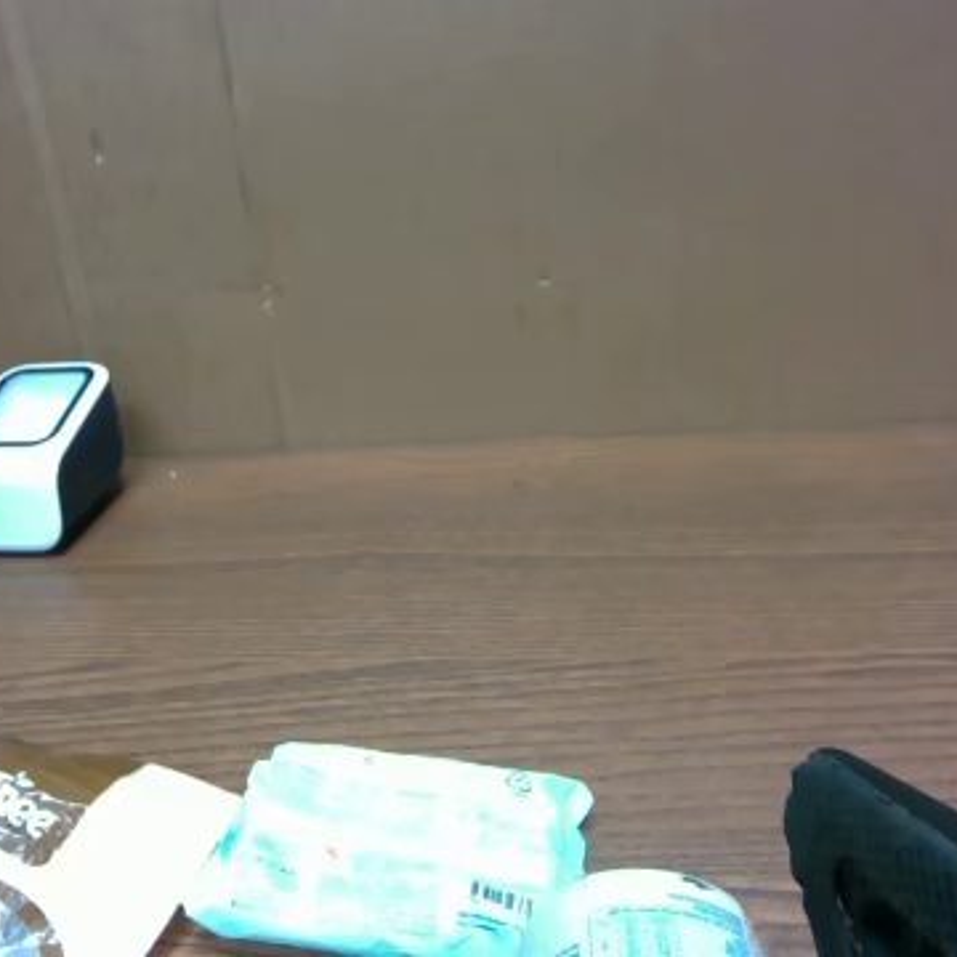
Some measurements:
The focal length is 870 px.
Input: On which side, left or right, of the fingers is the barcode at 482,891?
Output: Right
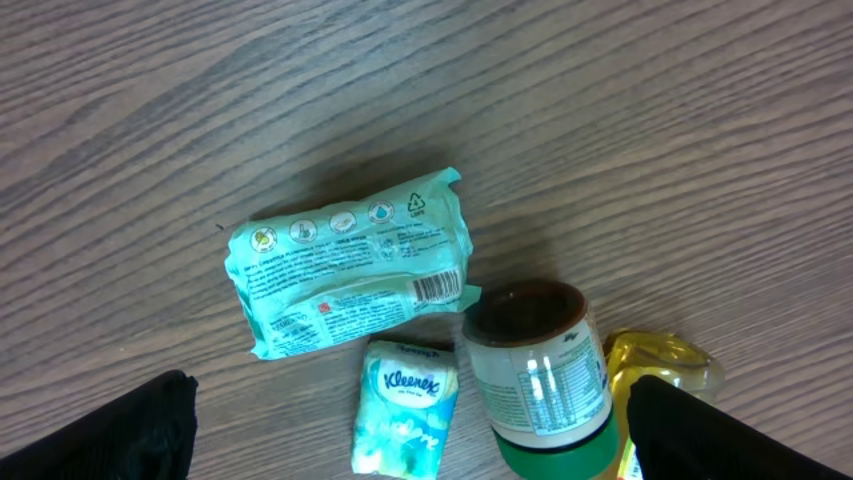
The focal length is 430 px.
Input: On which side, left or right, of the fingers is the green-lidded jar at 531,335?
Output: Right
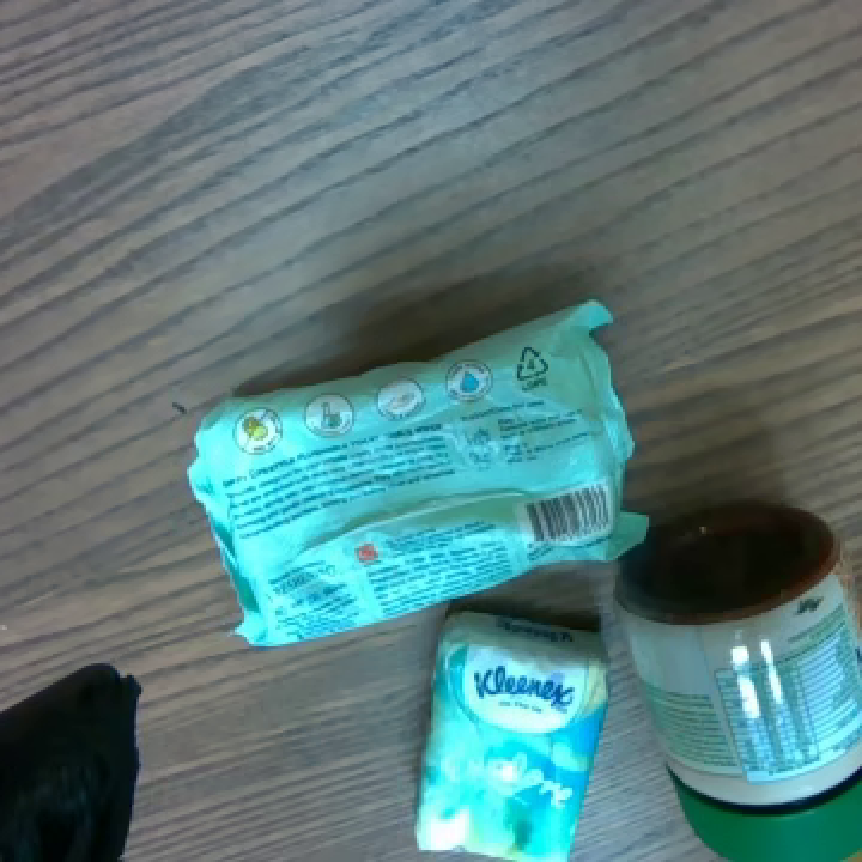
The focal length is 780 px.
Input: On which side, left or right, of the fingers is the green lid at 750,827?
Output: Right
